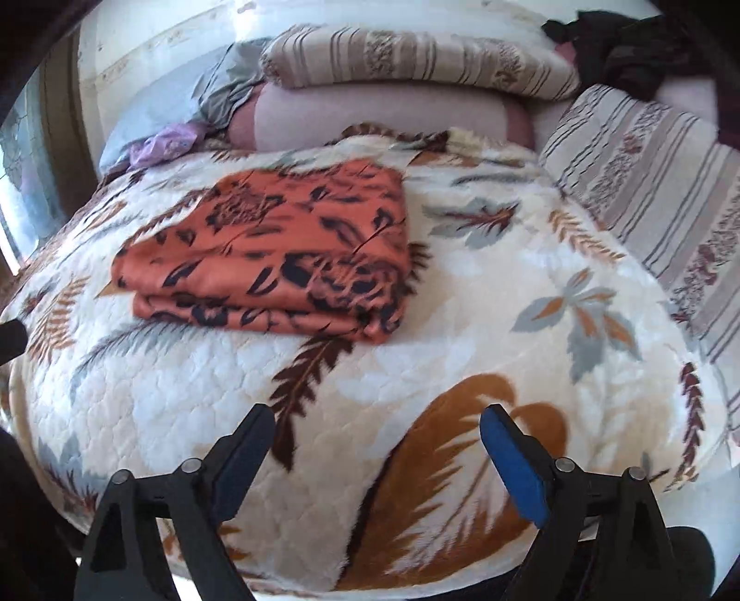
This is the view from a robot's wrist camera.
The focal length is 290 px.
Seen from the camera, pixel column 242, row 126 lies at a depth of 54.7 centimetres.
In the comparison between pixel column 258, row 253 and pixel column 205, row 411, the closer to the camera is pixel column 205, row 411.
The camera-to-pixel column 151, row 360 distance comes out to 18.1 centimetres.
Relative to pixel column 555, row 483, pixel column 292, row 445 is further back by 9.7 centimetres.
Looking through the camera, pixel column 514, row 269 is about 28.1 centimetres away.
